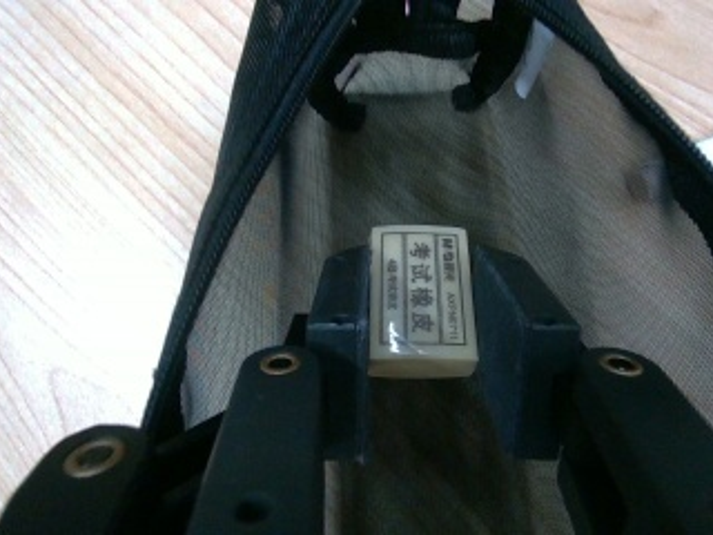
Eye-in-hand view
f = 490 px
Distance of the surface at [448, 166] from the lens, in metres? 0.16 metres.
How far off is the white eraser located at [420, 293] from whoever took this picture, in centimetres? It's about 10 centimetres away.
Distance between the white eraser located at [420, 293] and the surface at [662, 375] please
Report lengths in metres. I'd say 0.05 metres.
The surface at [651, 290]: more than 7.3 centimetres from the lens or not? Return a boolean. True
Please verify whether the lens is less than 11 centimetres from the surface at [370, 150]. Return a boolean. False
